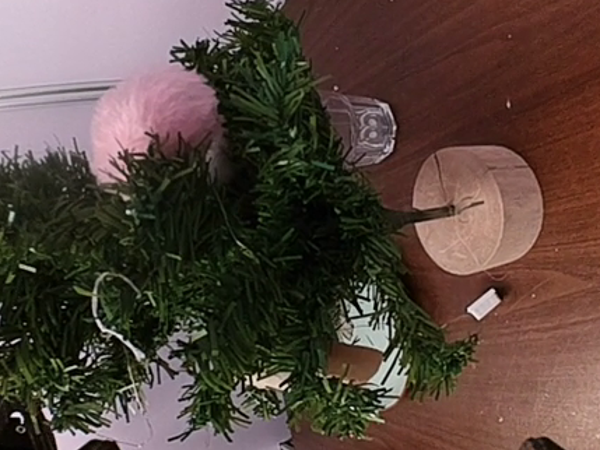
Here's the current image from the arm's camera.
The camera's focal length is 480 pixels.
**the depth at the surface at x=73, y=66?
[A] 16.1 cm [B] 73.1 cm [C] 34.3 cm [D] 156.0 cm**
[B]

**Camera-to-surface at x=551, y=306 range?
[A] 16.9 cm [B] 31.6 cm [C] 9.1 cm**
[B]

**What's the distance from my viewpoint to the surface at x=476, y=322?
[A] 19.7 cm [B] 39.0 cm [C] 76.9 cm**
[B]

**20 cm — is the surface at x=551, y=298 closer than that to the camera?
[A] Yes [B] No**
[B]

**Measure the surface at x=476, y=322 to the surface at x=73, y=66, straight line.
[A] 74.0 cm [B] 47.0 cm**
[A]

